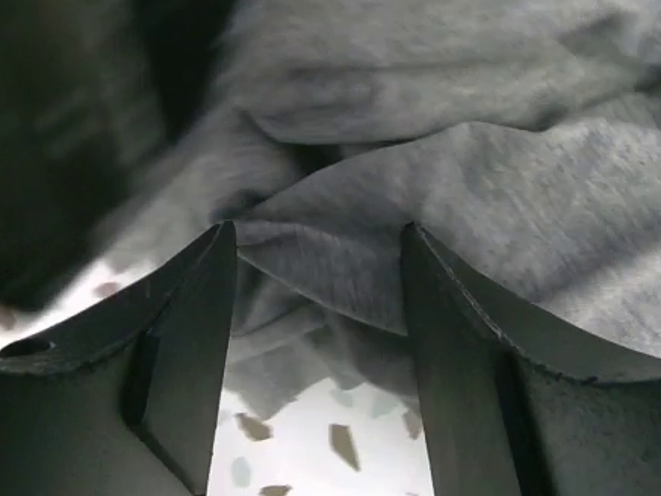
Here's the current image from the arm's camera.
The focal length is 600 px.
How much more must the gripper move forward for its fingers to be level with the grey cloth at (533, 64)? ~2.6 centimeters
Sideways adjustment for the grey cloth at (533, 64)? right: 5.1 centimeters
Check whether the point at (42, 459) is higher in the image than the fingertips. no
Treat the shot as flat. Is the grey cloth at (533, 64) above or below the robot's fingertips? above
